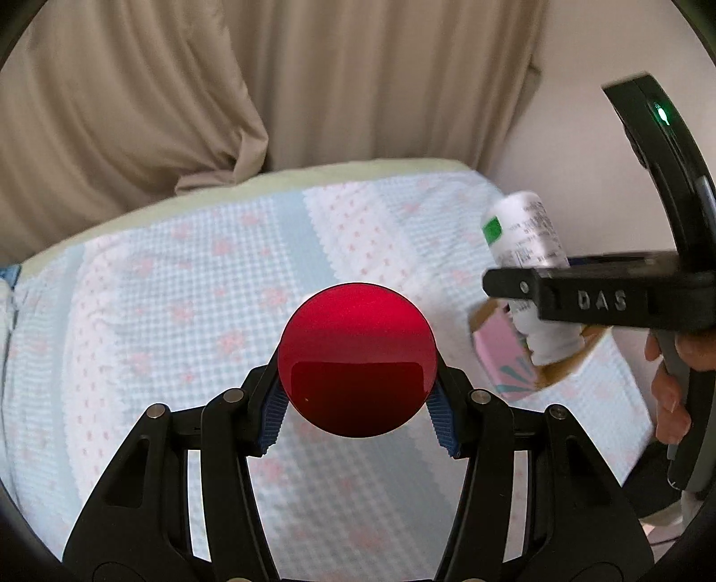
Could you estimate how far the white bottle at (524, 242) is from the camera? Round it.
15 centimeters.
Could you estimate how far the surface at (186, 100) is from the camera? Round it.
43 centimeters.
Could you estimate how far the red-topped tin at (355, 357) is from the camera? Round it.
8 centimeters.
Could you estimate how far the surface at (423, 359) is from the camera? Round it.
8 centimeters.
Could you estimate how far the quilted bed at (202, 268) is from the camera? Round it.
46 centimeters.
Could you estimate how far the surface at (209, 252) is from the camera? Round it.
48 centimeters.
